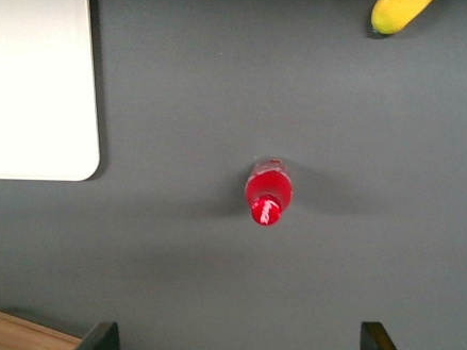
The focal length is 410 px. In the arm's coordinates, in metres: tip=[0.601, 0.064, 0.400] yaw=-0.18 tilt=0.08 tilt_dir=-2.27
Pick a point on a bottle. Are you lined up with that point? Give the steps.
Bottle: at (269, 183)
Where the gripper would land: (262, 195)
Gap right in the picture ≈ 0.006 m
Gap up in the picture ≈ 0.005 m
Picture right, in the arm's axes = (cos(yaw), sin(yaw)) = (cos(-0.18), sin(-0.18)) = (0.984, -0.179)
Picture up, in the arm's axes = (-sin(yaw), cos(yaw)) = (0.179, 0.984)
Move = gap right × picture right + gap up × picture up = 0.006 × (0.984, -0.179) + 0.005 × (0.179, 0.984) = (0.007, 0.004) m
New position = tip + move = (0.601, 0.064) + (0.007, 0.004) = (0.608, 0.068) m
Length of the move = √(0.007² + 0.004²) = 0.008 m
Lined up (within 0.02 m)? 0.008 < 0.02, so yes
